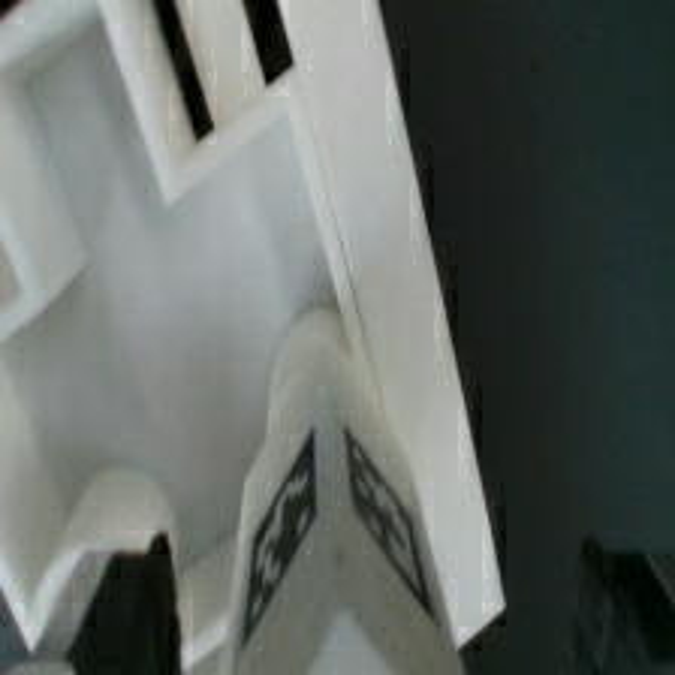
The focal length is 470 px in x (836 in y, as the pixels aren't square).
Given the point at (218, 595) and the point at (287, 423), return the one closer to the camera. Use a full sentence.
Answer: Between the point at (218, 595) and the point at (287, 423), the lens is nearest to the point at (287, 423).
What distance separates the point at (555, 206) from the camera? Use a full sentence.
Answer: The point at (555, 206) sits 6.1 in from the camera.
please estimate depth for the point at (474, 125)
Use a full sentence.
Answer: The z-distance from the camera to the point at (474, 125) is 5.8 in.
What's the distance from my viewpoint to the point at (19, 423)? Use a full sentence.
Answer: The range from the camera to the point at (19, 423) is 5.6 in.
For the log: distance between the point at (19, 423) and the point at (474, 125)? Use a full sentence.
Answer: Measured in 3D, the distance from the point at (19, 423) to the point at (474, 125) is 5.7 in.
